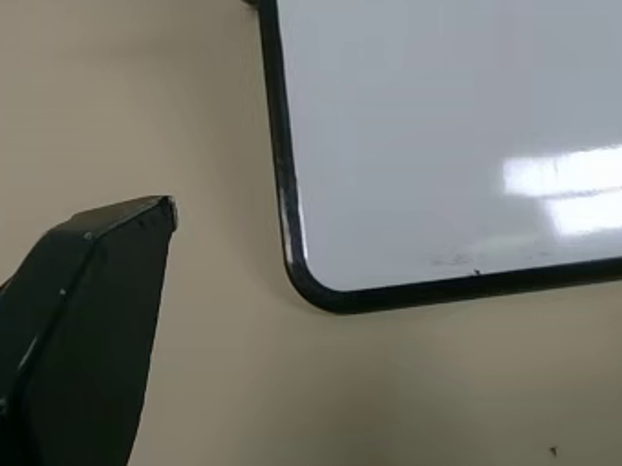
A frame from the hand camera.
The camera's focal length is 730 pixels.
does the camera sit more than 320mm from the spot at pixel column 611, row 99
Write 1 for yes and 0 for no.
0
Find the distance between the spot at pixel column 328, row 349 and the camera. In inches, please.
7.7in.
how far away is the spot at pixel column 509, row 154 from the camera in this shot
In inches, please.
7.1in.
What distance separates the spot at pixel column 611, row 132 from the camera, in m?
0.179m.
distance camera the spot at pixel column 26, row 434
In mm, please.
64mm.
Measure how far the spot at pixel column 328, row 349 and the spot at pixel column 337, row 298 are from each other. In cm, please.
2.6cm.
